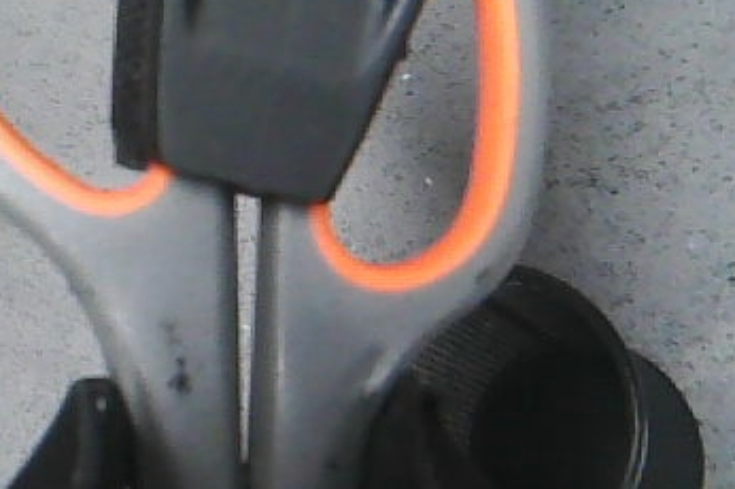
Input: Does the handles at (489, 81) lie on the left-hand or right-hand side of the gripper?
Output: right
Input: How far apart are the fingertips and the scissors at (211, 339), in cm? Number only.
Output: 2.0
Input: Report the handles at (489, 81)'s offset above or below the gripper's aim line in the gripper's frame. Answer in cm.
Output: up: 4.1
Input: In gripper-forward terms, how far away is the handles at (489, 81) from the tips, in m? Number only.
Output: 0.011
